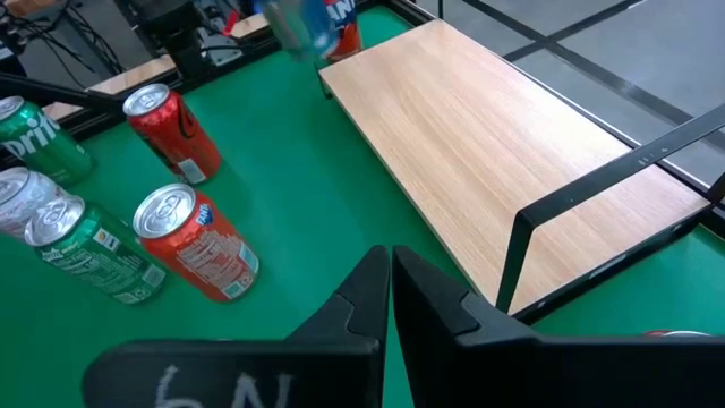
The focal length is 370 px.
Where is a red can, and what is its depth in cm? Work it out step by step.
Location: (162, 120)
Endpoints: (154, 150), (193, 117)
Span in pixels = sqrt((193 - 154)^2 + (150 - 117)^2) = 51 px
True span ≈ 5.9 cm
Distance from the camera = focal length * true span / span in pixels = 370 * 5.9 / 51 = 42.8 cm
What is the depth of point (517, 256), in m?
0.191
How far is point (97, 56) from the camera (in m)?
1.619
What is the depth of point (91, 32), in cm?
157.4
